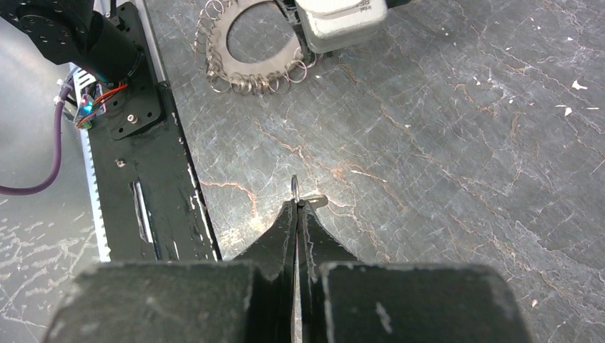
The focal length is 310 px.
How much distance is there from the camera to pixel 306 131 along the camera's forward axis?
0.31 metres

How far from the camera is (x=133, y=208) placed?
32.9 cm

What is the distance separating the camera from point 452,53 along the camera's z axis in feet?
0.97

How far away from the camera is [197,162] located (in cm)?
33.0

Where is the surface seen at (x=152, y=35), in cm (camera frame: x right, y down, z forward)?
(-19.4, -17.5, 39.5)

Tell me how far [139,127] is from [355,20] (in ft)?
0.95

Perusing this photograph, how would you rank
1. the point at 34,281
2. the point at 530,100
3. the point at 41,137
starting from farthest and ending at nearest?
the point at 41,137, the point at 34,281, the point at 530,100

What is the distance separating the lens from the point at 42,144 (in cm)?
39.2

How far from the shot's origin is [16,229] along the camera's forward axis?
36.1 cm

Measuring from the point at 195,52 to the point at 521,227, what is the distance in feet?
1.25

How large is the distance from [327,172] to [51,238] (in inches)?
12.69

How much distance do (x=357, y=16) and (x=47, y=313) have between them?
0.41 metres

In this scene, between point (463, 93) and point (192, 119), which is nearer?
point (463, 93)

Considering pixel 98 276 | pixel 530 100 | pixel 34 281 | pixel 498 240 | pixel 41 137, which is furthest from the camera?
pixel 41 137

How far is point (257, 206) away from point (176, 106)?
162mm

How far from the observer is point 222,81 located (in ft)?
1.15

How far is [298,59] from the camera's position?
334 mm

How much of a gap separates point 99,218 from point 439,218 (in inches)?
13.70

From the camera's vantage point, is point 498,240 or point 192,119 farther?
point 192,119

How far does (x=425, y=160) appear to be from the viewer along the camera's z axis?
0.899 feet

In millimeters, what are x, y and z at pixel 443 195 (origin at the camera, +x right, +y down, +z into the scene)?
(120, 20, 263)

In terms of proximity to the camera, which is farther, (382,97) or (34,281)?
(34,281)

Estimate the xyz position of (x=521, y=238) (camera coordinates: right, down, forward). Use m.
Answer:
(0.171, 0.053, 0.240)
